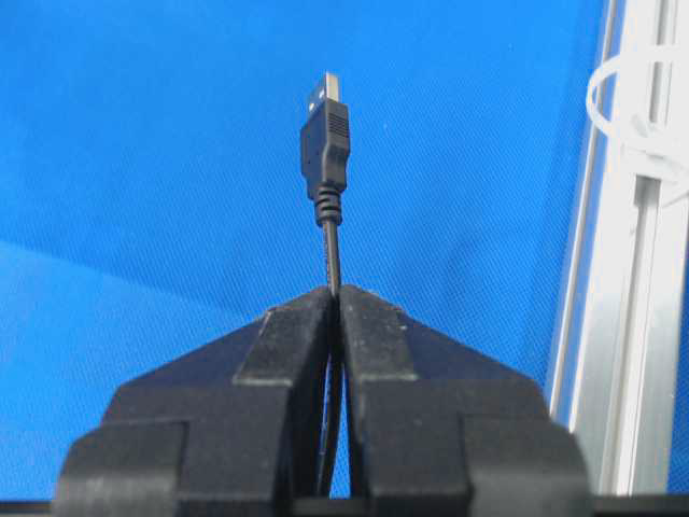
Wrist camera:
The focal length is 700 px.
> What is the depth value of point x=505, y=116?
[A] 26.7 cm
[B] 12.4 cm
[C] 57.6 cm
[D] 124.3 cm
A
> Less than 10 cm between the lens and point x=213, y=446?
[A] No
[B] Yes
B
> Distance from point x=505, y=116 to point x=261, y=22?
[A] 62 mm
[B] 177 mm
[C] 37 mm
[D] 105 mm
D
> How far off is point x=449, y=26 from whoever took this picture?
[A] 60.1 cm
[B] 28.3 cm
B
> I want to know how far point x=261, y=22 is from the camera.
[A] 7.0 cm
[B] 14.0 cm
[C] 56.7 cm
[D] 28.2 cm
D
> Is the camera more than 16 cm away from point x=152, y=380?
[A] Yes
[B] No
B
